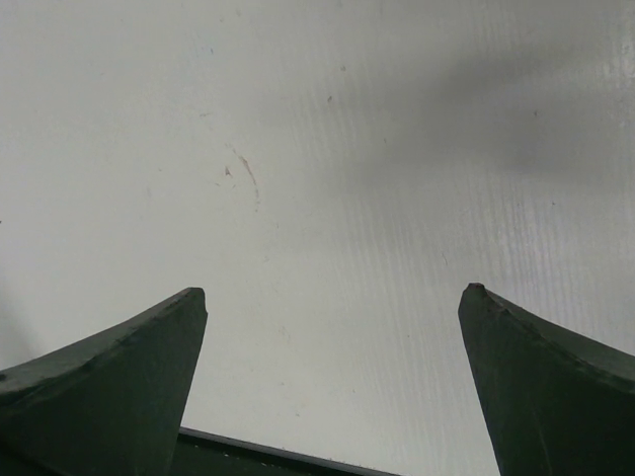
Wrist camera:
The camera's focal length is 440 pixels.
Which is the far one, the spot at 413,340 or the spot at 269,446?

Between the spot at 413,340 and the spot at 269,446, the object deeper in the scene is the spot at 269,446.

